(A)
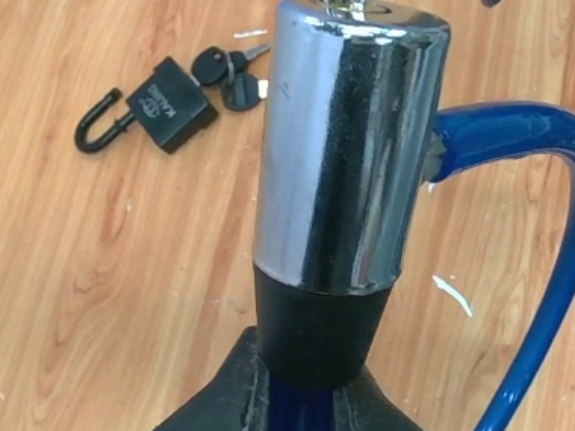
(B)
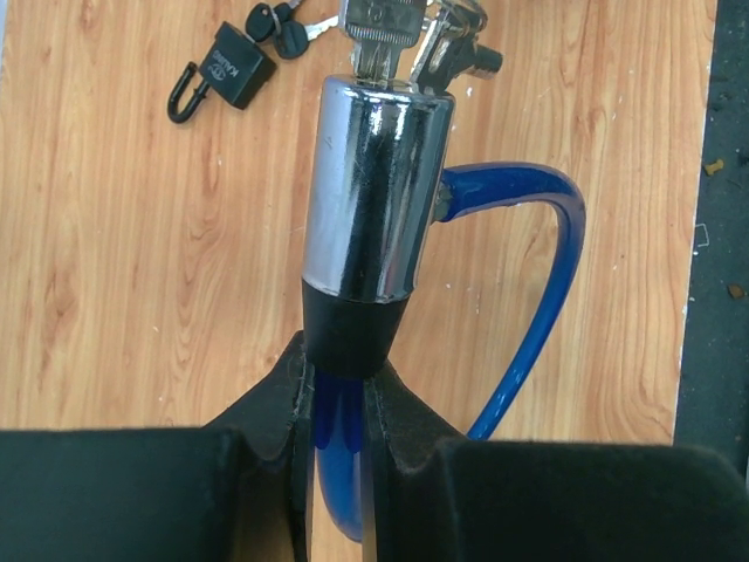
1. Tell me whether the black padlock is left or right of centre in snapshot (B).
left
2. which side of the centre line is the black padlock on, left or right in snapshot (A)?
left
